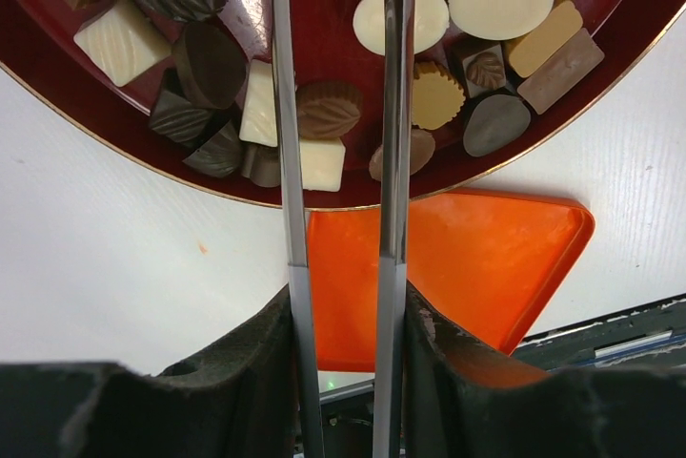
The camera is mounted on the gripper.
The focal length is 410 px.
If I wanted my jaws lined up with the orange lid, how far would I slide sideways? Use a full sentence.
To line the gripper up with the orange lid, it needs to move 3.8 inches to the right.

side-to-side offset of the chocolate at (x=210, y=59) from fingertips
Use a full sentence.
Seen from the wrist camera, the chocolate at (x=210, y=59) is offset from the fingertips by 2.2 inches to the left.

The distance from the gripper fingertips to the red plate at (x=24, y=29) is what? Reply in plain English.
Distance from the fingertips to the red plate at (x=24, y=29): 6.5 inches.

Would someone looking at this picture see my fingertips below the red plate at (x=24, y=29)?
Yes.

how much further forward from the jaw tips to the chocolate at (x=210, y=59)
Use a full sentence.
The fingertips would draw level with the chocolate at (x=210, y=59) after a forward move of 3.1 inches.

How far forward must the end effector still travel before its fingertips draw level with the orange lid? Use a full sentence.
In the gripper's forward direction, the gap from the tips to the orange lid measures 3.4 inches.

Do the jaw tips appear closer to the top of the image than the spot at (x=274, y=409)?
Yes.

